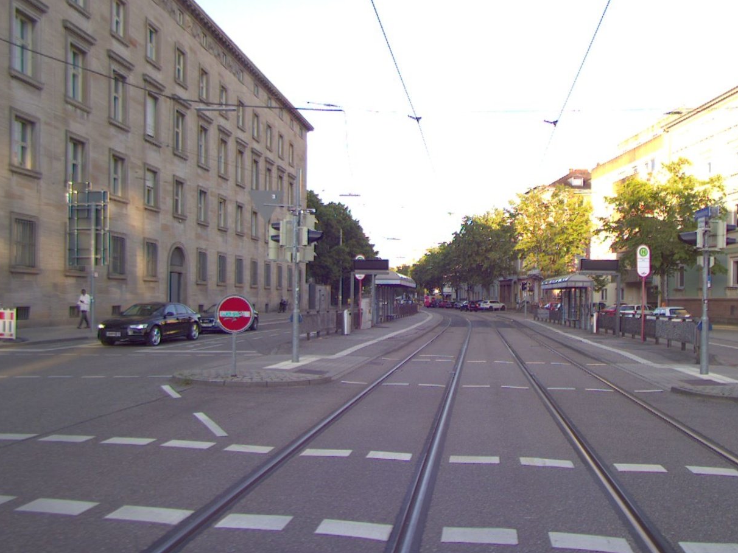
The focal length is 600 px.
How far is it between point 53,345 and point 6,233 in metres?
9.35

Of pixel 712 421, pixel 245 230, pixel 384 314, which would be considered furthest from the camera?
pixel 245 230

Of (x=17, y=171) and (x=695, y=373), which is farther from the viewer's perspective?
(x=17, y=171)

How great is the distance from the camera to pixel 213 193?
151 feet

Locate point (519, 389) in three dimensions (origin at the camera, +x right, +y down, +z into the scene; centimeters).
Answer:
(258, 185, 1001)

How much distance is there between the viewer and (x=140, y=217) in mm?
36279

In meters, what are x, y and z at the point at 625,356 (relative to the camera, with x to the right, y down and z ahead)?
(6.81, 2.04, 15.34)

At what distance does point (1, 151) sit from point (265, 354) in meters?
18.0

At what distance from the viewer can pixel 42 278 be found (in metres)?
28.3

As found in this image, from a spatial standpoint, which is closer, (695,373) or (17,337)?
(695,373)

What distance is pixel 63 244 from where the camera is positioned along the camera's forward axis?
29.8 m

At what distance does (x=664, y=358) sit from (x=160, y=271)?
31454mm

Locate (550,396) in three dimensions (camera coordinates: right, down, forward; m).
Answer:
(2.94, 1.86, 9.45)

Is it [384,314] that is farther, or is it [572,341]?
[384,314]

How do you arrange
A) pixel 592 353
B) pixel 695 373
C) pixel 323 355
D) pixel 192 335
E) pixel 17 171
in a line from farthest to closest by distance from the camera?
pixel 17 171 → pixel 192 335 → pixel 592 353 → pixel 323 355 → pixel 695 373

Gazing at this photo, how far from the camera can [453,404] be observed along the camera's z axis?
28.0 ft

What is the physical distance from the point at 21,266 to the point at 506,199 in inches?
1976

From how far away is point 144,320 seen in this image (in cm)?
2076

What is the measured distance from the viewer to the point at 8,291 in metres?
26.6

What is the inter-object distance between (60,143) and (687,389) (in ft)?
95.8

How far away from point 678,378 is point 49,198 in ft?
90.9

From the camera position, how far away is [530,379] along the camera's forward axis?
11.4 m

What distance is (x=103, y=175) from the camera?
3293cm
